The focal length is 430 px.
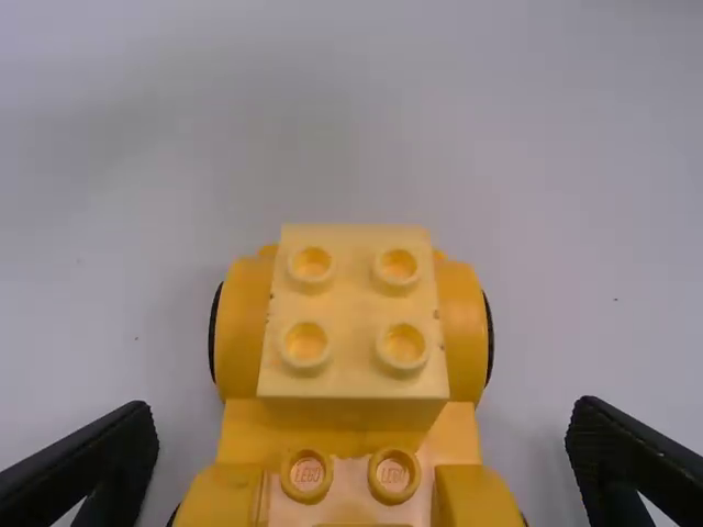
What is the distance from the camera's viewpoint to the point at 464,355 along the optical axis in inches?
3.44

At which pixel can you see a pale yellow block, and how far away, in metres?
(354, 313), 0.080 metres

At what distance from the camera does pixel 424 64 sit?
0.671 feet

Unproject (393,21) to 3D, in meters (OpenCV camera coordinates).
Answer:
(0.018, -0.132, 0.228)

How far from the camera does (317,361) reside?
0.235ft

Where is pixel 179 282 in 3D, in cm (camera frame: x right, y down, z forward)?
(-5.4, 0.4, 12.6)

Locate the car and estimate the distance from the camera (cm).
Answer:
(349,415), 7.7 cm

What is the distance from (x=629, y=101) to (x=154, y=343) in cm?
21.9

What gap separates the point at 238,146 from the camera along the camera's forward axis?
0.163 metres

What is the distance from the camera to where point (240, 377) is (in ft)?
0.283

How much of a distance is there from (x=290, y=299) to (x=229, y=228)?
0.068m

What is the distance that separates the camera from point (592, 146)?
174mm

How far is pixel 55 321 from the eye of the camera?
0.117 m

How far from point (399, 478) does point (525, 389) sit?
0.165 feet

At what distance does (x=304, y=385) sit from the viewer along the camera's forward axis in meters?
0.072

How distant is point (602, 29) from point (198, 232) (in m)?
0.243

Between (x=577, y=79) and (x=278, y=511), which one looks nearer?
(x=278, y=511)

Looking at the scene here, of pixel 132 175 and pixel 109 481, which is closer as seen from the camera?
pixel 109 481

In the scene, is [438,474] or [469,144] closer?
[438,474]
